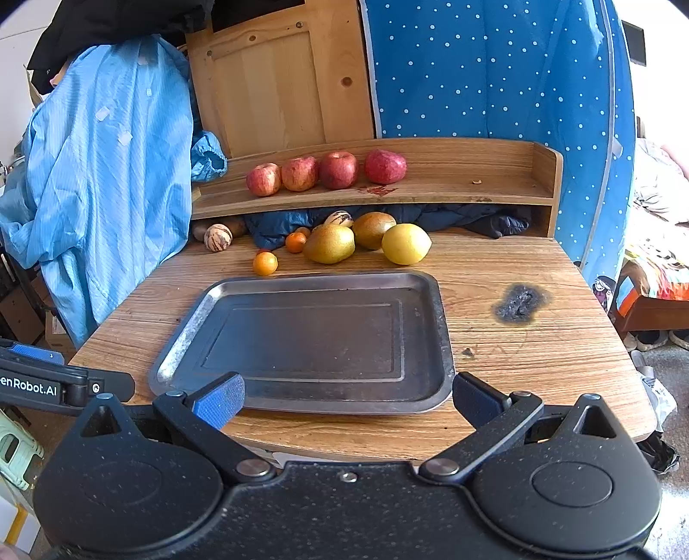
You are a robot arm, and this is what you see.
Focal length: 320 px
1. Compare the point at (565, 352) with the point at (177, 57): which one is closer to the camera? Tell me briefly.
I'd say the point at (565, 352).
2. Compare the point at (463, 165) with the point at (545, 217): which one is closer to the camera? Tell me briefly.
I'd say the point at (545, 217).
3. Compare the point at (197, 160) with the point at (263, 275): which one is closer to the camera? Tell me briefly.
I'd say the point at (263, 275).
